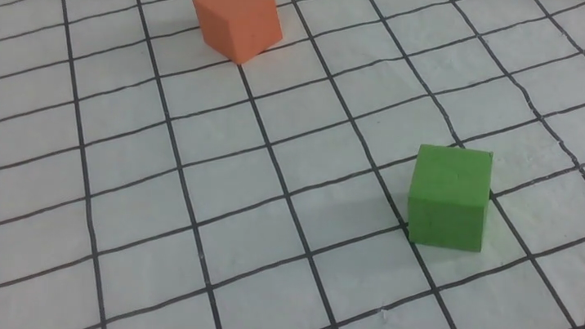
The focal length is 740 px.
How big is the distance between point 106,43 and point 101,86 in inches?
1.68

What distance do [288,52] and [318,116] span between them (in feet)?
0.206

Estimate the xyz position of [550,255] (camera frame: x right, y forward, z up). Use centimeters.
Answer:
(12.3, 34.4, -4.4)

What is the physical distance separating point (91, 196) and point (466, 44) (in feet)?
0.785

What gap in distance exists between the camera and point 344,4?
1.627 feet

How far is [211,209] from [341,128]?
0.285 ft

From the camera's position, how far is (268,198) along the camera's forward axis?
0.388 m

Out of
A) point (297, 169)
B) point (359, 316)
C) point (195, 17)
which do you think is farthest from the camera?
point (195, 17)

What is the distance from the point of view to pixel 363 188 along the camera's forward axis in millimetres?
385

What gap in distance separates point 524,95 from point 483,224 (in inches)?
4.71

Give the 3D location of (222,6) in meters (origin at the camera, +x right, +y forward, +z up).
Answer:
(-0.042, 0.448, 0.095)

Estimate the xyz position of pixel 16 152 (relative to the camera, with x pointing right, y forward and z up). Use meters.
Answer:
(-0.155, 0.434, 0.007)

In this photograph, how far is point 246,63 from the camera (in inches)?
18.32

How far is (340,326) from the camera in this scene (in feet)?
1.092

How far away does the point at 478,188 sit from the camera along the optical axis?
33.2 centimetres

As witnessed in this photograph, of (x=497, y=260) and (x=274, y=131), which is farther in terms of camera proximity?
(x=274, y=131)

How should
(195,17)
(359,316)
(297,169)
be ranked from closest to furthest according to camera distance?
1. (359,316)
2. (297,169)
3. (195,17)

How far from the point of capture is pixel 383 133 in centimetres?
41.0

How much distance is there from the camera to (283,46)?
1.549 ft

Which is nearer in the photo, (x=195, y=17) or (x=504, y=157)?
(x=504, y=157)

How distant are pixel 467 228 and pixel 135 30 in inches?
10.73

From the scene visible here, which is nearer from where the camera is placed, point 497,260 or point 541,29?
point 497,260

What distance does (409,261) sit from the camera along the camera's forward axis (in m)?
0.351
